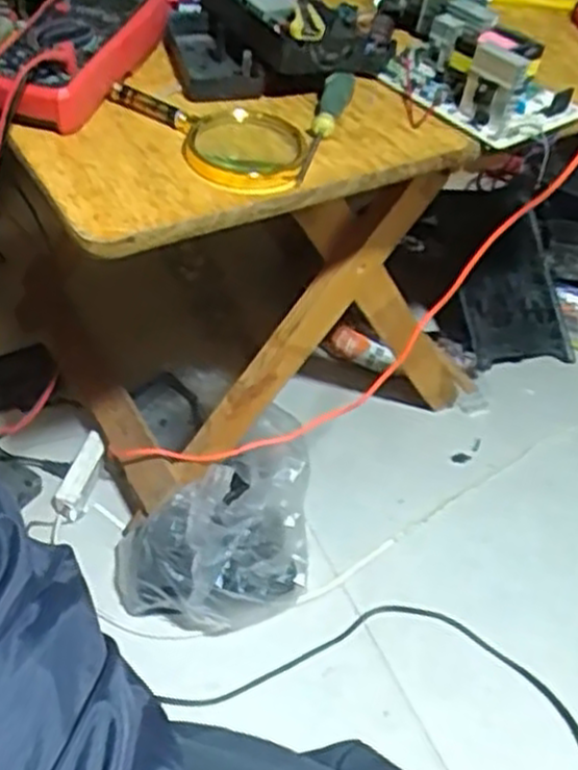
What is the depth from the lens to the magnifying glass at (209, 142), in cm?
62.6
